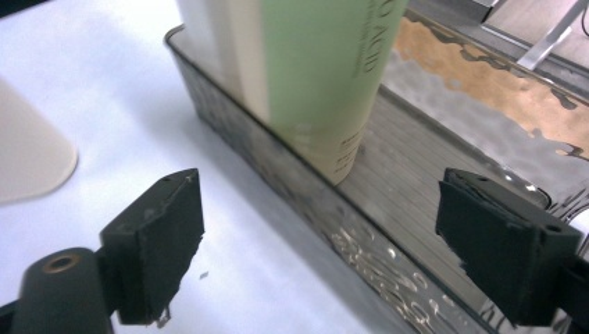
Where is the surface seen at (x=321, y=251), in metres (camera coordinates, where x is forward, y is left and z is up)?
(0.205, -0.019, -0.057)

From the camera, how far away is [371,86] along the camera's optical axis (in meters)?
0.144

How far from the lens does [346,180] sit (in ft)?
0.763

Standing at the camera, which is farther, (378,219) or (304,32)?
(378,219)

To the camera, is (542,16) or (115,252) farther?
(542,16)

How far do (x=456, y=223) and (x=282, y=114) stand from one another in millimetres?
93

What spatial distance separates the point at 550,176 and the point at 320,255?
176 mm

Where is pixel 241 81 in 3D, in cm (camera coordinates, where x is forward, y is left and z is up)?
(16.1, 2.8, 4.5)

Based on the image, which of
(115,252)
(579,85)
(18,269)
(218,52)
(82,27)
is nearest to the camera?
(115,252)

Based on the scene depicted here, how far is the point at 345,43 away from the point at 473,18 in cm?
163.7

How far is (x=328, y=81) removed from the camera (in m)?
0.128

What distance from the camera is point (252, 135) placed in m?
0.184

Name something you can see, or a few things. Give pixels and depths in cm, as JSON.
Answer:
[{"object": "green bottle", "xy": [320, 77], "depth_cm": 12.6}]

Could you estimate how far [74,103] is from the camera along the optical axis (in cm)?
27.2

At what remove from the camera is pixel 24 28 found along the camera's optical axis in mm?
326

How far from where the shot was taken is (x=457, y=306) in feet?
0.386

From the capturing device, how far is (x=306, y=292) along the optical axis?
0.191m

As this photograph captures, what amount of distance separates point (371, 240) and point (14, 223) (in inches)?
9.71
